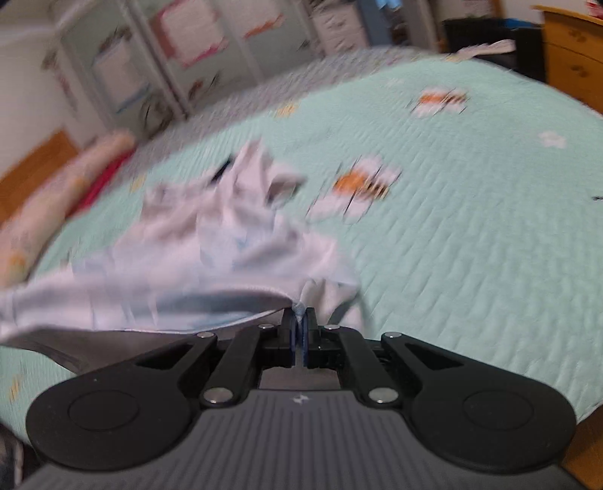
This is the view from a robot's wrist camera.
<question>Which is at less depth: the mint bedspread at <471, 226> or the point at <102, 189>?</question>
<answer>the mint bedspread at <471, 226></answer>
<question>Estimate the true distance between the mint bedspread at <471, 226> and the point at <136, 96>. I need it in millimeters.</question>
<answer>about 2801 millimeters</answer>
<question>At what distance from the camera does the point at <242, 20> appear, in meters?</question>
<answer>about 1.732 meters</answer>
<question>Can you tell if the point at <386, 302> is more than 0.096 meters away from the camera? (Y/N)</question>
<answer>Y</answer>
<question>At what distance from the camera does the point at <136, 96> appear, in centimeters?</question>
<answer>about 199.2 centimeters</answer>
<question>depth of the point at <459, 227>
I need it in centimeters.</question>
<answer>about 25.3 centimeters</answer>
